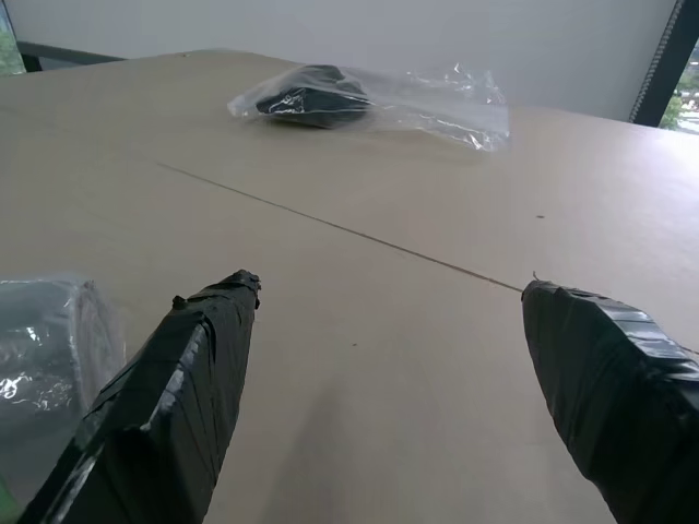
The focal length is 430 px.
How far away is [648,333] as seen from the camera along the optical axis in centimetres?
6.8

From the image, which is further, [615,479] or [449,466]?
[449,466]

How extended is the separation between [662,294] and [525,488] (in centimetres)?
14.1

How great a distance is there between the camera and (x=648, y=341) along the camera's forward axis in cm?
6.6

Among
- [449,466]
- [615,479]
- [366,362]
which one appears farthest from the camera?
[366,362]

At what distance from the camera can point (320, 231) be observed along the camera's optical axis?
0.781ft

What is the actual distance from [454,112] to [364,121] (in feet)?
0.259

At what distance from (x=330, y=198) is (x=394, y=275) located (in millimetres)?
87

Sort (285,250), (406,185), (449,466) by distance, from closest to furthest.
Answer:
1. (449,466)
2. (285,250)
3. (406,185)

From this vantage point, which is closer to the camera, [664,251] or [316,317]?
[316,317]

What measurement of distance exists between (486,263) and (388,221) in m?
0.062

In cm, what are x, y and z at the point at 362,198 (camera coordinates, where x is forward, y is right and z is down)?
(27.4, 1.1, -4.2)

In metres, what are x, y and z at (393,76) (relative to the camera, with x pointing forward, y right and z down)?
(0.412, 0.047, -0.180)

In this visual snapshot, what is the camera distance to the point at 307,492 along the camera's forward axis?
118 millimetres

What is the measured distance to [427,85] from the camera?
1.320 ft

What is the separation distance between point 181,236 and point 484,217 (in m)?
0.174

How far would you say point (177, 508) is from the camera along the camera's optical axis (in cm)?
6.2

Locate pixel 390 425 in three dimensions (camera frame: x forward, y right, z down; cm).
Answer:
(13.7, 1.5, 5.1)

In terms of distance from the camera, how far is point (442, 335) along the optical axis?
17.3 centimetres

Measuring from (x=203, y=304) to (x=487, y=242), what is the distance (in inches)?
7.45

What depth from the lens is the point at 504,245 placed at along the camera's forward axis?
0.770 ft

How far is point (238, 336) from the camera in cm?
8.8

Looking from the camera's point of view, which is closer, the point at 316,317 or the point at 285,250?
the point at 316,317
